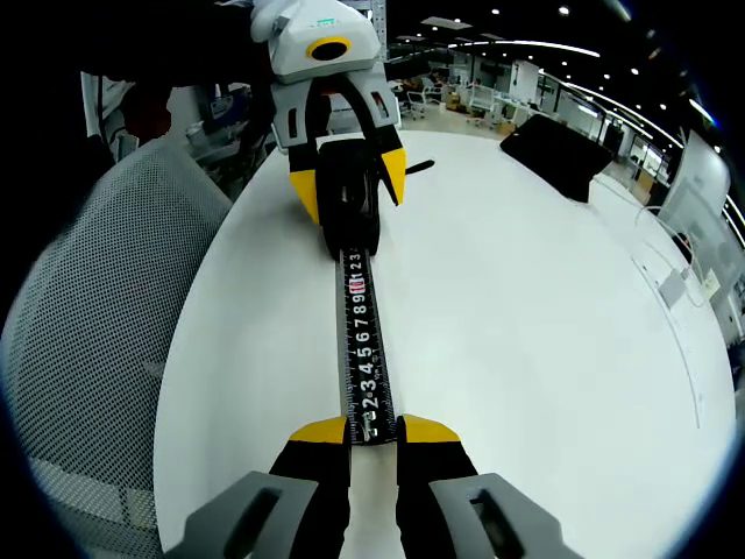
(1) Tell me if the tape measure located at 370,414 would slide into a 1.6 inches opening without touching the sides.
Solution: yes
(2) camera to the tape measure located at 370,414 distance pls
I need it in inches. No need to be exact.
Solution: around 5 inches
